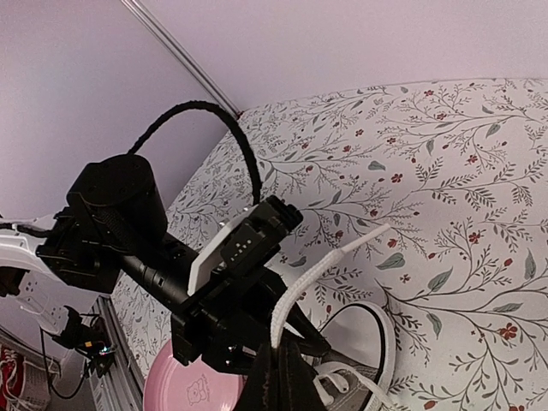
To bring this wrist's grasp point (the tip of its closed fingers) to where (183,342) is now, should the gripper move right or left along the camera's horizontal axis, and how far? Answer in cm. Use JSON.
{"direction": "left", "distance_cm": 6.6}

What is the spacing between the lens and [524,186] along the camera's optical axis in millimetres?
243

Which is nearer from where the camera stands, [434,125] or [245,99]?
[434,125]

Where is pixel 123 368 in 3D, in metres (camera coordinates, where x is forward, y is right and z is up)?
(0.468, -0.304, -0.330)

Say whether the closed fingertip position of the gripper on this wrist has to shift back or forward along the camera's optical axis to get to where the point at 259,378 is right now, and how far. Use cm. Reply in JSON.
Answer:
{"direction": "back", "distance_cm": 2.4}

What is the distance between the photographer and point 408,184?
0.353m

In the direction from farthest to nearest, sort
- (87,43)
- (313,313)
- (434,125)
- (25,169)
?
1. (87,43)
2. (25,169)
3. (434,125)
4. (313,313)

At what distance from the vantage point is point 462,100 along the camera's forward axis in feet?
1.217

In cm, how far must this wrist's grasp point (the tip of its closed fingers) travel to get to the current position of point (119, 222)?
14.7

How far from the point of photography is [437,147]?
35.7cm

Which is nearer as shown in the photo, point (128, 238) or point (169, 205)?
point (128, 238)

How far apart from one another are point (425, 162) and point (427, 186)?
0.140ft

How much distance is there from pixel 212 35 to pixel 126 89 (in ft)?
0.965

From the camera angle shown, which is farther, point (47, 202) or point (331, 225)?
point (47, 202)

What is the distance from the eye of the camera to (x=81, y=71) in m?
0.631

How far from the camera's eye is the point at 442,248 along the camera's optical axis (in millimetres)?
274

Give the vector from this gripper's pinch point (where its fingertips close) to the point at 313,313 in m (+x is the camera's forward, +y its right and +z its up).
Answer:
(0.231, 0.044, -0.076)

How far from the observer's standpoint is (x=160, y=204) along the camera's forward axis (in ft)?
0.695

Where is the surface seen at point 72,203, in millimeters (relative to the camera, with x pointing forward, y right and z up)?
(185, -154, 0)

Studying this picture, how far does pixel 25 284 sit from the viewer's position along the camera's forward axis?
359 millimetres

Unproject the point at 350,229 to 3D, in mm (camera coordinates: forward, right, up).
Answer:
(370, 98, -33)

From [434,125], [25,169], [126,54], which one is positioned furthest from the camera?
[126,54]

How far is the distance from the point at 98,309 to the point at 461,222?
865 millimetres

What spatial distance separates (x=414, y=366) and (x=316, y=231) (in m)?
0.227

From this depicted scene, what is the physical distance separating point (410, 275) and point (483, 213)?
107 mm

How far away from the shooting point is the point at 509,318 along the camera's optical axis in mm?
187

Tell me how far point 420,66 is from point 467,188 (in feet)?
0.890
